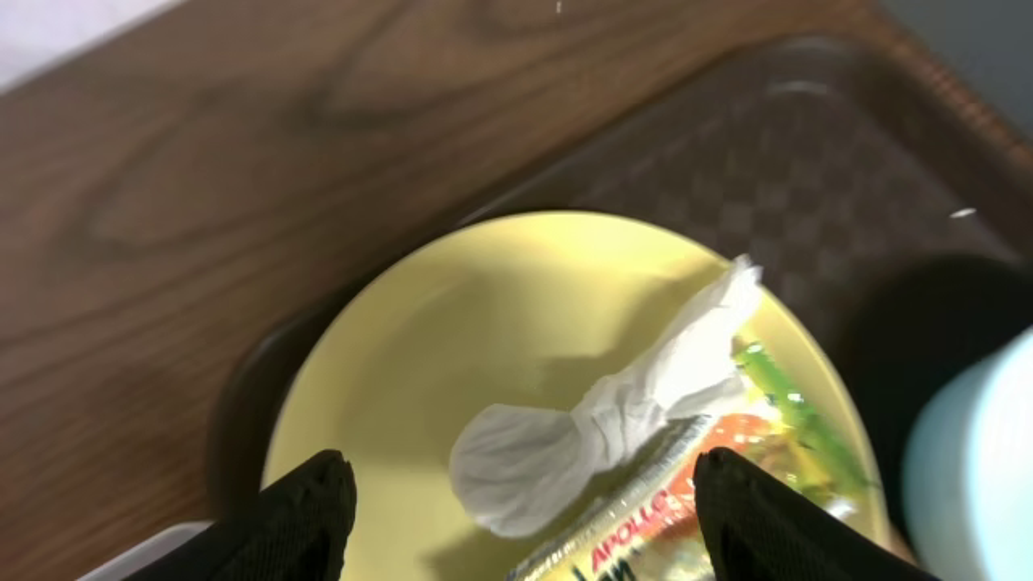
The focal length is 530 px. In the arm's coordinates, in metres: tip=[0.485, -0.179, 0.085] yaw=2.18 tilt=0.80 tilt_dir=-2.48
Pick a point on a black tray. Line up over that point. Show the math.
Black tray: pixel (798, 158)
Spot straight below the gripper: (528, 477)
Error right in the image ≈ 0.106 m
Error up in the image ≈ 0.121 m
Image right, in the arm's axes = (cos(yaw), sin(yaw)) = (cos(2.18), sin(2.18)) = (-0.572, 0.820)
Image up, in the arm's axes = (-sin(yaw), cos(yaw)) = (-0.820, -0.572)
Move = error right · image right + error up · image up = 0.106 · (-0.572, 0.820) + 0.121 · (-0.820, -0.572) = (-0.160, 0.018) m
Target = tip + move = (0.485, -0.179) + (-0.160, 0.018) = (0.325, -0.161) m
Length of the move = √((-0.160)² + 0.018²) = 0.161 m
Already lined up (within 0.02 m)? 0.161 ≥ 0.02, so no
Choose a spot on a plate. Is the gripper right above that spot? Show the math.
Plate: pixel (525, 305)
Spot straight below the gripper: (528, 477)
Error right in the image ≈ -0.003 m
Error up in the image ≈ 0.059 m
Image right, in the arm's axes = (cos(yaw), sin(yaw)) = (cos(2.18), sin(2.18)) = (-0.572, 0.820)
Image up, in the arm's axes = (-sin(yaw), cos(yaw)) = (-0.820, -0.572)
Move = error right · image right + error up · image up = -0.003 · (-0.572, 0.820) + 0.059 · (-0.820, -0.572) = (-0.047, -0.036) m
Target = tip + move = (0.485, -0.179) + (-0.047, -0.036) = (0.438, -0.215) m
Length of the move = √((-0.047)² + (-0.036)²) = 0.059 m
Lined up (within 0.02 m)? 0.059 ≥ 0.02, so no
